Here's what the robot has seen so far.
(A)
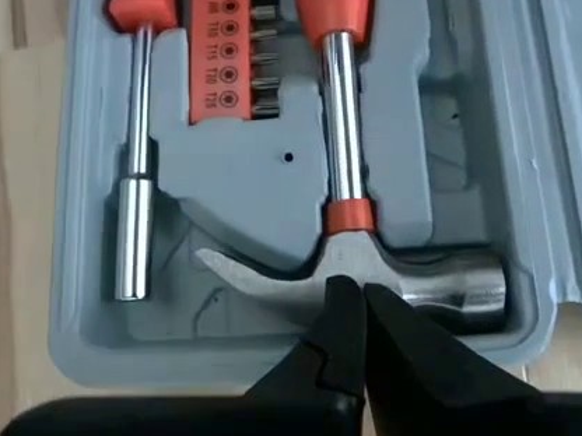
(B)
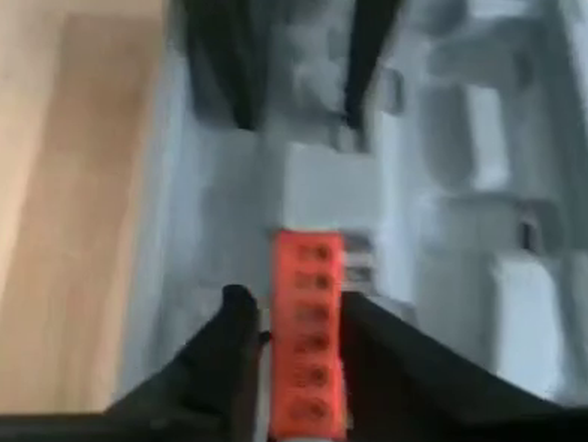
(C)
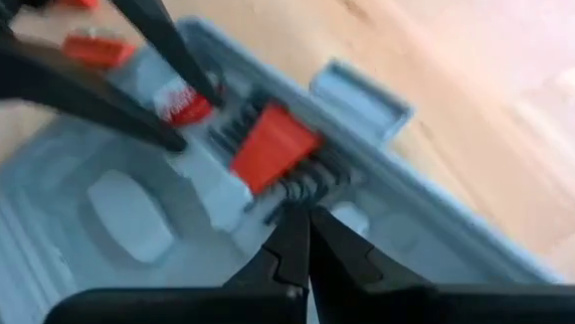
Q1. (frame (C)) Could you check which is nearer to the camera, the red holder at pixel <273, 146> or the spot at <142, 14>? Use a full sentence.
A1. Between the red holder at pixel <273, 146> and the spot at <142, 14>, the one that comes first in depth is the spot at <142, 14>.

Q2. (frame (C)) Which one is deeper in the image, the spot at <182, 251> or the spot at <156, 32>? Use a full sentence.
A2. Comparing the spot at <182, 251> and the spot at <156, 32>, the more distant object is the spot at <182, 251>.

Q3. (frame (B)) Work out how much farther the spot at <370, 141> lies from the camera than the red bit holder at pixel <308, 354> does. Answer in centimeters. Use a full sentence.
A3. The range offset of the spot at <370, 141> beyond the red bit holder at pixel <308, 354> is 4.3 cm.

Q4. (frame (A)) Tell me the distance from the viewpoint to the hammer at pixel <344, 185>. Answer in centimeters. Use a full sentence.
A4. From the lens, the hammer at pixel <344, 185> is about 10.9 cm away.

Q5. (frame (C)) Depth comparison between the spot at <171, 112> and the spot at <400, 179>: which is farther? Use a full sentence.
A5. Seen from the camera, of the spot at <171, 112> and the spot at <400, 179> the further one is the spot at <171, 112>.

